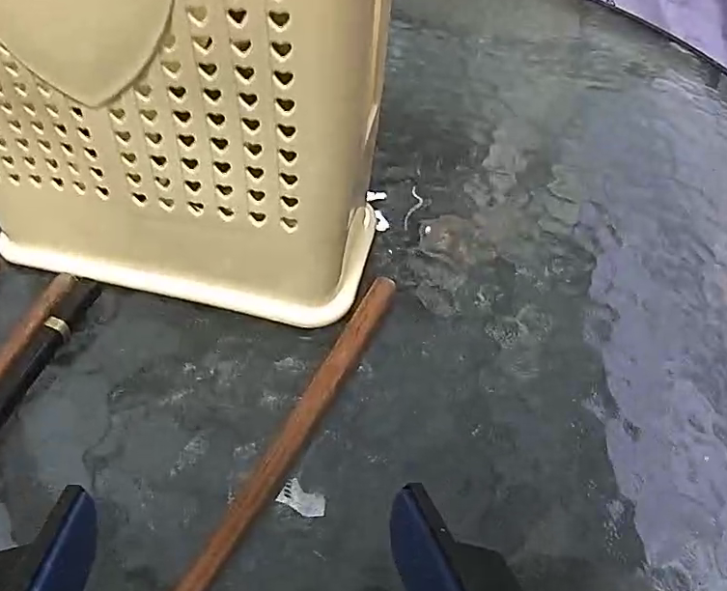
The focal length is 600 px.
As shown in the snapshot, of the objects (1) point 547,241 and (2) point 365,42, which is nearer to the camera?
(2) point 365,42

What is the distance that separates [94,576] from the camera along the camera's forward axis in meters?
0.123

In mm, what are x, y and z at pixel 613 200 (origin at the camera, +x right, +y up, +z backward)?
(112, 43, -246)

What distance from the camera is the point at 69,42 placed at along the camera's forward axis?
120 mm

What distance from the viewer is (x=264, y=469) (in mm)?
144

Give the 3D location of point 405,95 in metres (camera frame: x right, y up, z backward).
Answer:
(0.024, 0.101, -0.290)

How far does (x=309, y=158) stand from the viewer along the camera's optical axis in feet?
0.454

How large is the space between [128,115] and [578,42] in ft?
1.150

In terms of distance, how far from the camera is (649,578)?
0.136 metres

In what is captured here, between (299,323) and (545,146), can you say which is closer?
(299,323)

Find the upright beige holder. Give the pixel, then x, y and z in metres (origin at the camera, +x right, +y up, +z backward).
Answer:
[133,103], at (-0.055, 0.048, -0.133)

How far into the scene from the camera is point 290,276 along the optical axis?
0.171 m

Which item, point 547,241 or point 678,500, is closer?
point 678,500

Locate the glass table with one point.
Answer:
[674,315]

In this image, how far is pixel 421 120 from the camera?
27.4 centimetres

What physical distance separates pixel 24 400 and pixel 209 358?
58 mm

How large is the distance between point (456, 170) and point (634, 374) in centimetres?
11.3

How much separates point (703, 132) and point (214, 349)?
0.313m

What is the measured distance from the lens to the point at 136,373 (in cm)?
16.5
